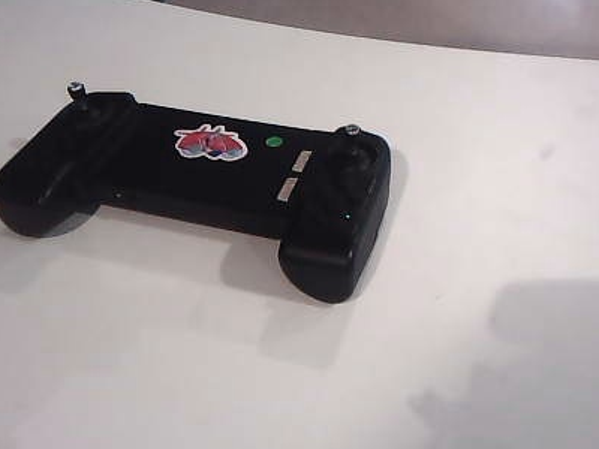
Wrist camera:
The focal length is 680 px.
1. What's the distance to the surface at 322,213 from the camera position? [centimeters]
34.9 cm.
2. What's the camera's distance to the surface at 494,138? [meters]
0.441 m.
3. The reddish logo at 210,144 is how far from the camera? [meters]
0.414 m.
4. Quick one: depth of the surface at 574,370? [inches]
12.6 in.
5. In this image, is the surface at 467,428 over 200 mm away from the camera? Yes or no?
Yes.
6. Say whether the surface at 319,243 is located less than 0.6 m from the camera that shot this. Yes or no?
Yes.
